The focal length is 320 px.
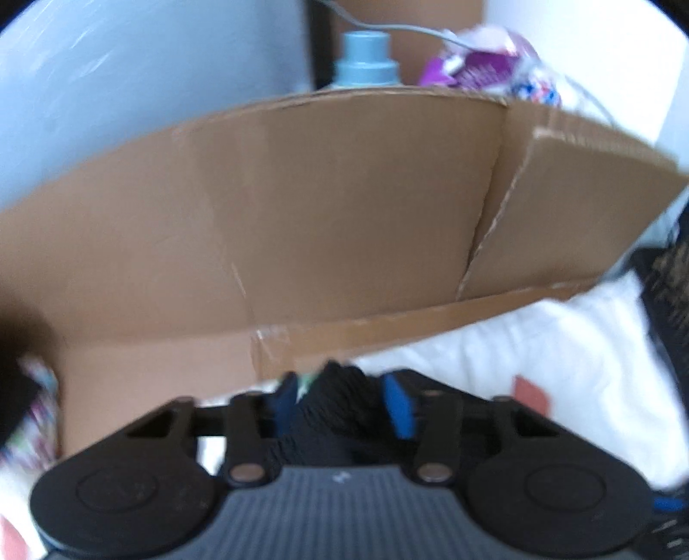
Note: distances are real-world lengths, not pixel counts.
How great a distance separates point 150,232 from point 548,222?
1.150ft

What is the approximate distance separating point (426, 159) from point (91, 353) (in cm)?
44.2

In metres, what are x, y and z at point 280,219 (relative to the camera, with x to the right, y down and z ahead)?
(-0.048, -0.069, 0.246)

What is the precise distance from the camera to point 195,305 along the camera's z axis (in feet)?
1.033

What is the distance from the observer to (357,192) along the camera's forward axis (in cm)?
22.8

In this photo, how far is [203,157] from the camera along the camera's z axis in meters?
0.192

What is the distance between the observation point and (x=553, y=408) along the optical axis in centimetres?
25.2

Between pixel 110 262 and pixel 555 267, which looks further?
pixel 555 267

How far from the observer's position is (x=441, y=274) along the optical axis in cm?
30.3

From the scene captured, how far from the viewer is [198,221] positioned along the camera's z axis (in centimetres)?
23.7

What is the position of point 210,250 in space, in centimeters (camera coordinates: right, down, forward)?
(-11.5, -4.9, 26.5)

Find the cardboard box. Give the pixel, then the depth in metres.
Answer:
(302, 194), 0.228 metres

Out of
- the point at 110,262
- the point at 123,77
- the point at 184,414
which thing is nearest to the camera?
the point at 184,414

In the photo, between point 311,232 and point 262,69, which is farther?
point 311,232

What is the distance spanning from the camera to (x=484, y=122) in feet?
0.570

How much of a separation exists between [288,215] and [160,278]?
148 millimetres

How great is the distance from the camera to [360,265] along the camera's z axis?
29.2 centimetres

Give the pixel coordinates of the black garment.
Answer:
(327, 414)

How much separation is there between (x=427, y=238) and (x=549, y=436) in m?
0.217
